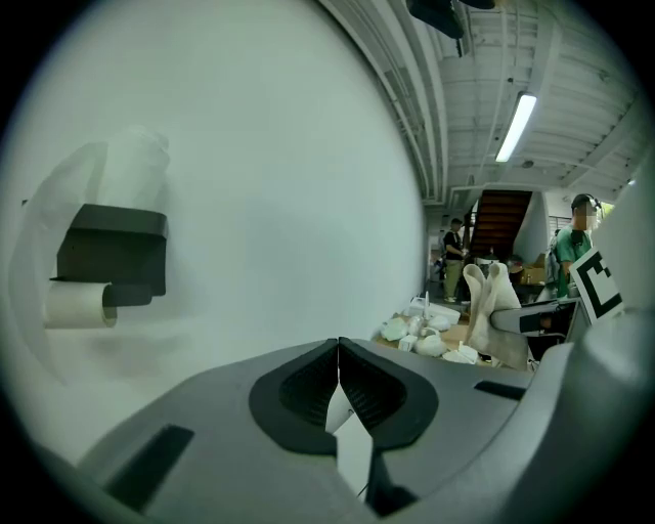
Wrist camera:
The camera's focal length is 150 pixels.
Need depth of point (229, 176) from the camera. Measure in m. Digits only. 0.213
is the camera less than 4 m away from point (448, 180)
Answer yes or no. yes
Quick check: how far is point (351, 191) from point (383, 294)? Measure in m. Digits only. 0.615
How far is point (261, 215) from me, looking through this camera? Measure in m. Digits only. 0.270
